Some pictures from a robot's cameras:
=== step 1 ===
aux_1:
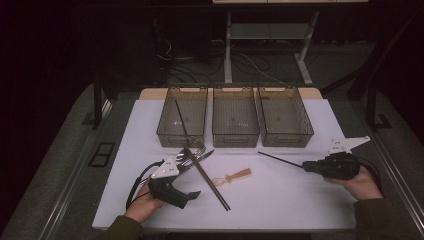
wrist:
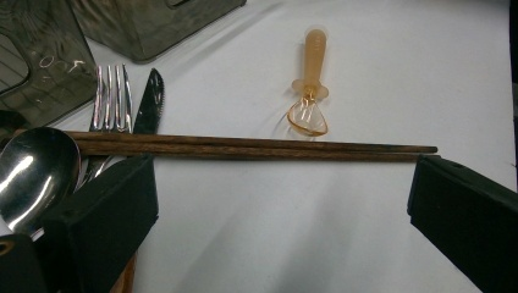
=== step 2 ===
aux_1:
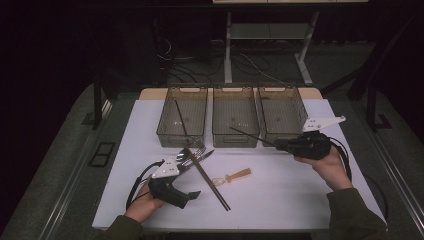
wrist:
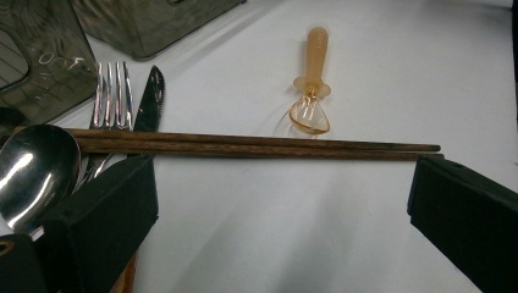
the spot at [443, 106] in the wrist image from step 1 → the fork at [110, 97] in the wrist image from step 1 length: 25.0 centimeters
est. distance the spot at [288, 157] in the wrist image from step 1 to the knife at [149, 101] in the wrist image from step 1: 10.0 centimeters
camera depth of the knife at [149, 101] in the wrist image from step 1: 17.8 centimeters
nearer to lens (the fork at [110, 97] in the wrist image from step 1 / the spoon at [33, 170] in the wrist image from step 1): the spoon
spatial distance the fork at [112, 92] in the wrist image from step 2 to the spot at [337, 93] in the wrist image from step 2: 16.1 centimeters
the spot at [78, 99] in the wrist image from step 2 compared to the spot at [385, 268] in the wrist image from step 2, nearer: the spot at [385, 268] in the wrist image from step 2
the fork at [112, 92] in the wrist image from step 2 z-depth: 17.6 centimeters
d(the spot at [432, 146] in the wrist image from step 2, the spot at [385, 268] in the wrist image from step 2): 9.2 centimeters
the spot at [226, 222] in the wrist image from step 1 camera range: 13.4 centimeters
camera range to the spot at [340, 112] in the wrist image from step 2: 19.1 centimeters
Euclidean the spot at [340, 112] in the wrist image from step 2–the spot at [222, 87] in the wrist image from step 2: 8.7 centimeters
